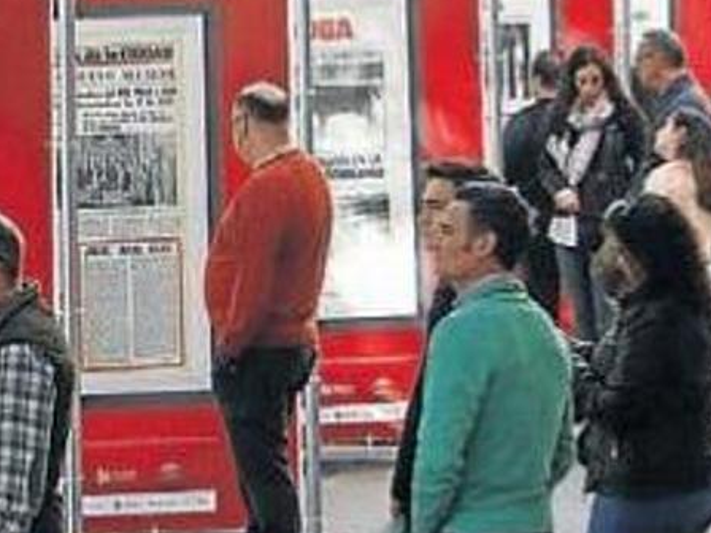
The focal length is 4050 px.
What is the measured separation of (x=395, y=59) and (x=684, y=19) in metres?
7.67

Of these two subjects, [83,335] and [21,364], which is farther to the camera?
[83,335]

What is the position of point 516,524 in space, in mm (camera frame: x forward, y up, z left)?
(9772, -623, -389)

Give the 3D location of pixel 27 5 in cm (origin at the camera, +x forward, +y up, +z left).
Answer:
(1260, 81, 102)

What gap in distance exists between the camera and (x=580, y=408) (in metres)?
11.0

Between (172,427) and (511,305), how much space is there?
18.7 ft

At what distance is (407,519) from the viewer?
32.3 feet

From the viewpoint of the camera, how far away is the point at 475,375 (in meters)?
9.65

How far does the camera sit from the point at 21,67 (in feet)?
41.4

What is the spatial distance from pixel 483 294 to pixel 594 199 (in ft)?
30.6

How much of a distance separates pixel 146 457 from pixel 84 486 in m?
0.27

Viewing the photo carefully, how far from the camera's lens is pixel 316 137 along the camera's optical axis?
56.9 feet

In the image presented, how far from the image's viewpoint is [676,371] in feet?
35.1

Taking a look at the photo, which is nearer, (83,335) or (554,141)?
(83,335)

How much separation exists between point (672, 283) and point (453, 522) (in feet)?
4.23

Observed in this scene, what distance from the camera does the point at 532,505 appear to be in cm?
982

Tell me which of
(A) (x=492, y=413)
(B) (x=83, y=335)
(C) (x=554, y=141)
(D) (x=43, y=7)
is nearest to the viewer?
(A) (x=492, y=413)

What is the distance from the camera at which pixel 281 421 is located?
13897 mm

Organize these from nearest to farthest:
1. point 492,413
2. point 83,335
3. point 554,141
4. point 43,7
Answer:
1. point 492,413
2. point 43,7
3. point 83,335
4. point 554,141

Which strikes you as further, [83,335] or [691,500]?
[83,335]

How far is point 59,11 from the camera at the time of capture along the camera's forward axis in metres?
12.7

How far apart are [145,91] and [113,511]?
5.25ft

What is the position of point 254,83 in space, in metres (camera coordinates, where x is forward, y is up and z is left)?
(15.29, 0.69, 0.38)
